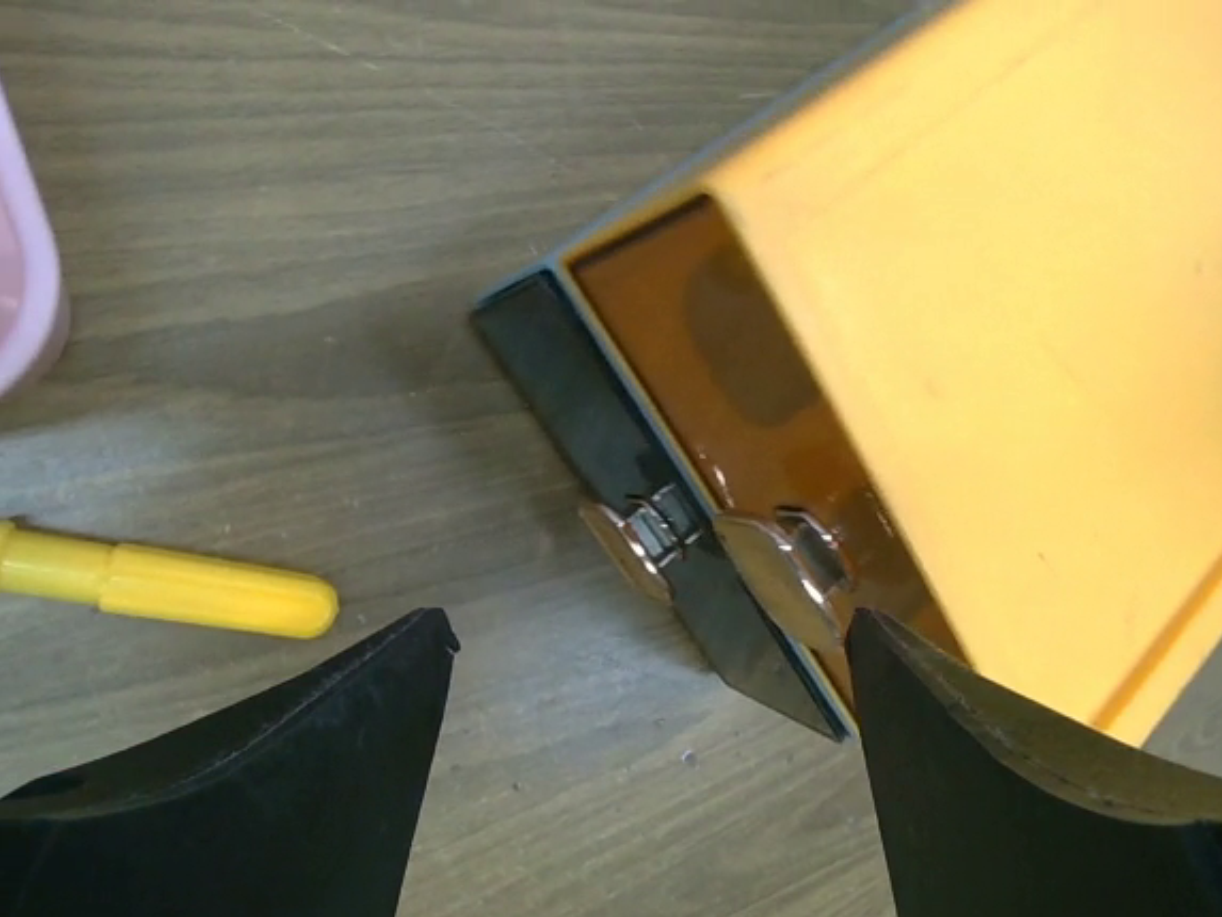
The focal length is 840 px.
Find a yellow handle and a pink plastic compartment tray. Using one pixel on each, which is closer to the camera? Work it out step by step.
Yellow handle: at (135, 581), depth: about 20.7 cm
Pink plastic compartment tray: at (22, 224), depth: about 13.9 cm
Compare the depths: 13.9 < 20.7
Closer to the camera: pink plastic compartment tray
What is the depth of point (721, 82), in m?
0.292
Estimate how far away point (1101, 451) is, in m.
0.183
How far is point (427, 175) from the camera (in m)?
0.248
